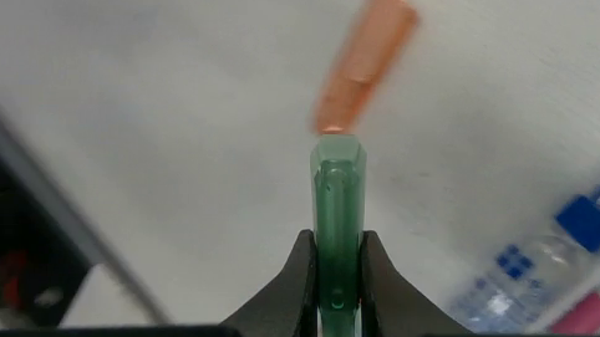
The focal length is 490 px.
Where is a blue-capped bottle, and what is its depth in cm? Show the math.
Position in the image: (540, 266)
Opposite edges: (540, 232), (580, 276)
Apparent size = sqrt((580 - 540)^2 + (276 - 232)^2) = 59 px
Real size: about 2.7 cm
Depth = focal length * real size / apparent size = 490 * 2.7 / 59 = 22.4 cm
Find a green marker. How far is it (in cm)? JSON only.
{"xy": [339, 154], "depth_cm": 12.0}
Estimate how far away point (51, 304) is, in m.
0.372
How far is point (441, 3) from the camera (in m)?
0.265
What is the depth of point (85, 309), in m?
0.368
